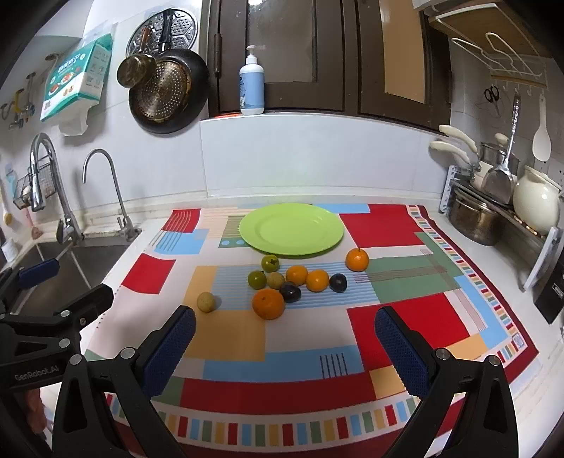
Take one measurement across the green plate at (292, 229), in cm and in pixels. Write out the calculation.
Physical size: about 21.6 cm
Edges: (239, 229), (343, 229)
Size in pixels = 343 - 239 = 104 px
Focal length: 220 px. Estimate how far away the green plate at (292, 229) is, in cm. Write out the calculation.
Distance = focal length * physical size / size in pixels = 220 * 21.6 / 104 = 45.7 cm
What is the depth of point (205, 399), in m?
0.174
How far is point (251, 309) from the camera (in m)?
0.289
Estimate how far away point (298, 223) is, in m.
0.487
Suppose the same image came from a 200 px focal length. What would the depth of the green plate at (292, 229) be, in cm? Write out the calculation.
Distance = focal length * physical size / size in pixels = 200 * 21.6 / 104 = 41.5 cm
